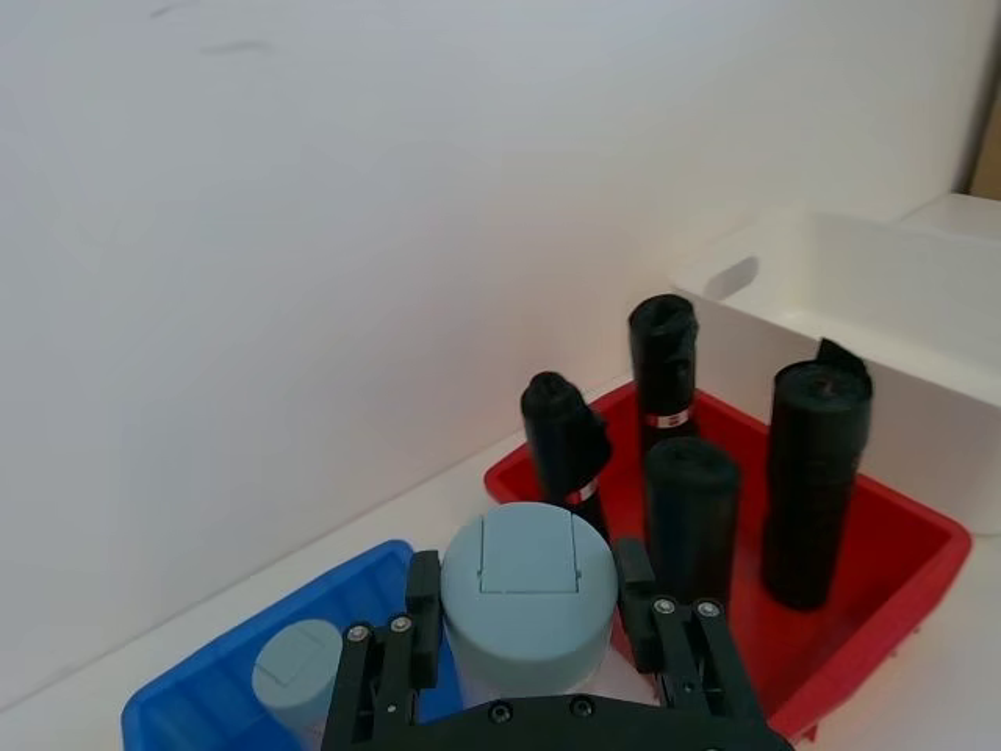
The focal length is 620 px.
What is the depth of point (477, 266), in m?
0.480
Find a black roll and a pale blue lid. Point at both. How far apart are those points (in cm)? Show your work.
Black roll: pixel (821, 402), depth: about 29.8 cm
Pale blue lid: pixel (529, 587), depth: about 17.1 cm
Offset in the image plane: about 15.4 cm
Depth offset = 29.8 - 17.1 = 12.7 cm
Distance = sqrt(offset in the image plane^2 + depth offset^2) = sqrt(15.4^2 + 12.7^2) = 20.0 cm
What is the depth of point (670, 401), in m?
0.403
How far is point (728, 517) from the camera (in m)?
0.278
